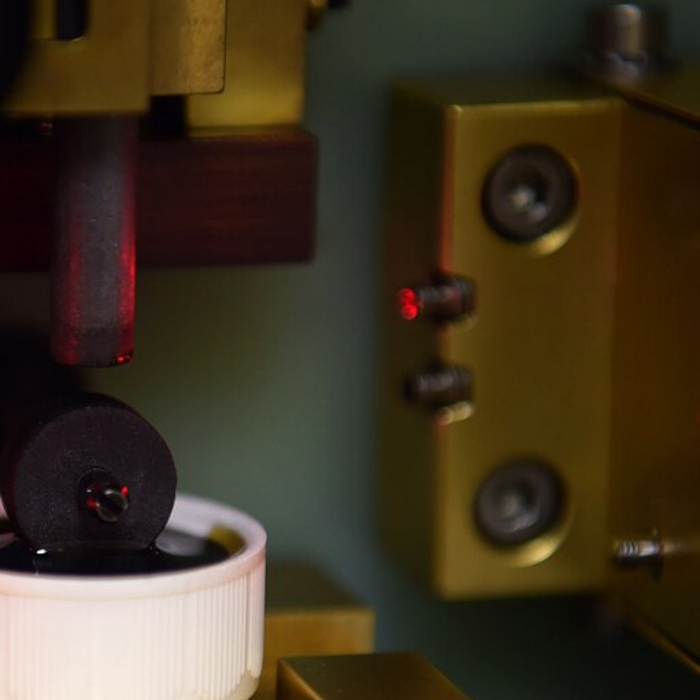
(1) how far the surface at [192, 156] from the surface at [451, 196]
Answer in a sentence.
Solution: Between the surface at [192, 156] and the surface at [451, 196], the distance is 30 mm.
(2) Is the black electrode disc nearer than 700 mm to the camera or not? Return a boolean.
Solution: True
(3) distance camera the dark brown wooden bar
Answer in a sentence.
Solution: In this image, the depth of the dark brown wooden bar is roughly 310 mm.
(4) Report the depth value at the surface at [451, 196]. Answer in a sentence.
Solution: Relative to the camera, the surface at [451, 196] sits at a depth of 328 mm.
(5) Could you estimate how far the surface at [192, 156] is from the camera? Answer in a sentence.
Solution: The surface at [192, 156] sits 312 mm from the camera.
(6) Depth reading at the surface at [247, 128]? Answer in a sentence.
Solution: From the viewpoint of this photo, the surface at [247, 128] is 316 mm away.
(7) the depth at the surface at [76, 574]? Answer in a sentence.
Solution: The distance from the camera to the surface at [76, 574] is 299 mm.
